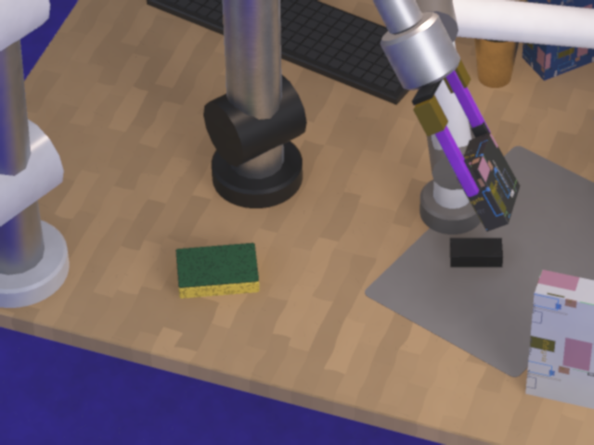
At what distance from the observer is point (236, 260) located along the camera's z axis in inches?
112.52

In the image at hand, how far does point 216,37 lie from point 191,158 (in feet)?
0.850

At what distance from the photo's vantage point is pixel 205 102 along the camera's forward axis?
122.68 inches

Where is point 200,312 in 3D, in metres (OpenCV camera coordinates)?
(-0.124, 0.117, 2.829)

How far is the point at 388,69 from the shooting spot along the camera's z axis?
3.137 m

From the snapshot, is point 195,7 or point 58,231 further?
point 195,7

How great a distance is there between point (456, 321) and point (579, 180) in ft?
1.034

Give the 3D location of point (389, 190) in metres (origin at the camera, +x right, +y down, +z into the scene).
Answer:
(0.126, -0.044, 2.982)

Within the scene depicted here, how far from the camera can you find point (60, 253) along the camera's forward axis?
9.385 feet

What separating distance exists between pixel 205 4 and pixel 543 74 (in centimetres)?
51.5

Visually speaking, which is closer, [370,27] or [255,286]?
[255,286]

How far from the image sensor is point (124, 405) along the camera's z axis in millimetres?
3668

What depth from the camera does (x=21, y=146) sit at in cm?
269.3

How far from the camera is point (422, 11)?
2651mm

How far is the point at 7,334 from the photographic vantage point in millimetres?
3787

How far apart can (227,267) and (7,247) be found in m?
0.286

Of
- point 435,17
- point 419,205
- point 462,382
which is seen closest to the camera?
point 435,17
